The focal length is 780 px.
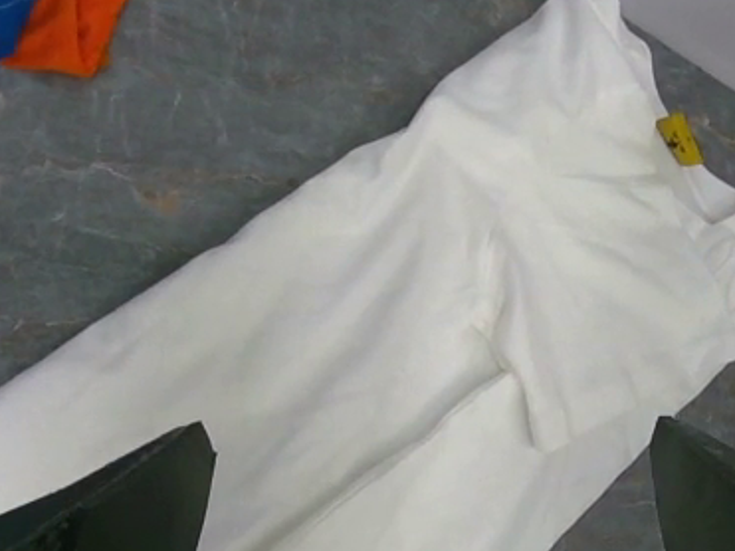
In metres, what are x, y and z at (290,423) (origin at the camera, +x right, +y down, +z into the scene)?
(-0.039, 0.075, 0.394)

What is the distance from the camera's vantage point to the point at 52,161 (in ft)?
1.239

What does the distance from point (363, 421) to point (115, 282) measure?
0.141 metres

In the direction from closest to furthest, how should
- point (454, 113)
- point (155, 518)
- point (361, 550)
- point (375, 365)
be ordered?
point (155, 518)
point (361, 550)
point (375, 365)
point (454, 113)

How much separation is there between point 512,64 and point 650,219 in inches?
5.61

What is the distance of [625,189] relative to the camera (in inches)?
20.34

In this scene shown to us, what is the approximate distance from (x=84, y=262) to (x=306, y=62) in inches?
6.58

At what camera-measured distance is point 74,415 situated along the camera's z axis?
35.2cm

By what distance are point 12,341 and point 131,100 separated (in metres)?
0.131

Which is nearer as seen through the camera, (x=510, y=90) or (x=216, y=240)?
(x=216, y=240)

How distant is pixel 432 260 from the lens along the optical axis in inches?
17.16

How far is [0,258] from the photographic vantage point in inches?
14.10

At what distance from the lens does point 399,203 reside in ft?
1.431

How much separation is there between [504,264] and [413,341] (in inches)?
2.83

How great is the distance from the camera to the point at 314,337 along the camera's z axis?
1.342ft

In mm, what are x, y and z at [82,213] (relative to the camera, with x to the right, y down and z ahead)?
(-132, -28, 378)

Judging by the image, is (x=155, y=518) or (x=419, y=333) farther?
(x=419, y=333)

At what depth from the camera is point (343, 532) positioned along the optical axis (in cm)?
39.0

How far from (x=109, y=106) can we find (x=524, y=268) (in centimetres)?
23.9

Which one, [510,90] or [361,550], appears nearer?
[361,550]

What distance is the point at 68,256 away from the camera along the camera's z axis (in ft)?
1.214

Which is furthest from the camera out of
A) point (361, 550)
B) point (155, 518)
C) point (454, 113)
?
point (454, 113)

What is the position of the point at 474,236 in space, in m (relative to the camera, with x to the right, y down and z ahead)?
(0.062, -0.022, 0.449)
